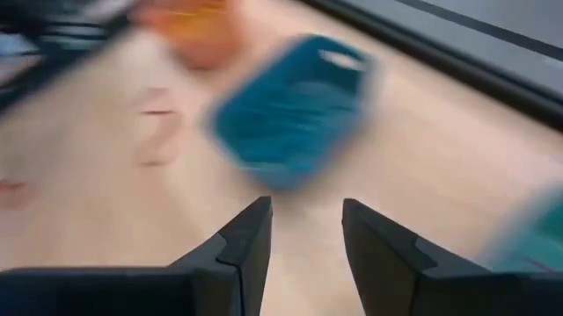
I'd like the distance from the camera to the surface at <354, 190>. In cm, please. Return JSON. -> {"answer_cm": 25.8}
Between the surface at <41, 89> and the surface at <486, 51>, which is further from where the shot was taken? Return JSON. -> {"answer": "surface at <41, 89>"}
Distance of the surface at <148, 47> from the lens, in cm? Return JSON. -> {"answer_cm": 47.7}
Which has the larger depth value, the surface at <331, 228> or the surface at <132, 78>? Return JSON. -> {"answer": "surface at <132, 78>"}
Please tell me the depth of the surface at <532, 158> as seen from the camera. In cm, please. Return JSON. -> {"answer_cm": 23.2}
